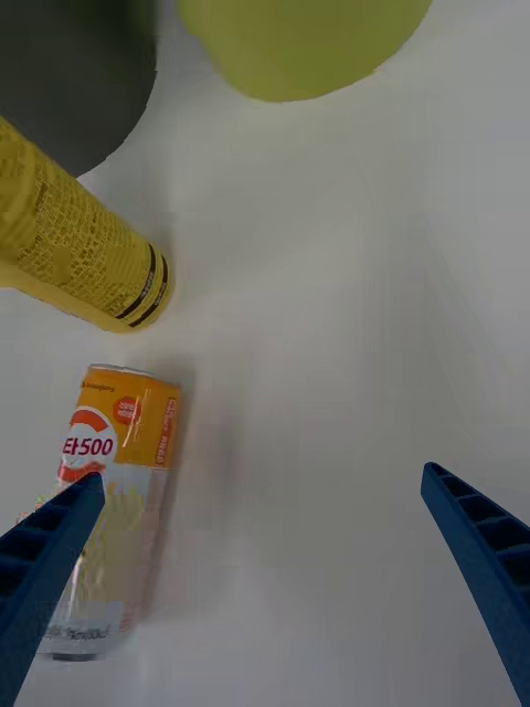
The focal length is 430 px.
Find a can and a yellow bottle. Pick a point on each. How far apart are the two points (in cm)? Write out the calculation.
Can: pixel (127, 428), depth ≈ 21.0 cm
Yellow bottle: pixel (50, 236), depth ≈ 19.1 cm
Gap in the image plane ≈ 9.3 cm
Depth gap = 21.0 − 19.1 = 1.9 cm
Total distance = √(gap in the image plane² + depth gap²) = √(9.3² + 1.9²) = 9.5 cm
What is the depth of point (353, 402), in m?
0.221
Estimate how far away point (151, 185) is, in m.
0.312
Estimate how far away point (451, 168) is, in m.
0.234
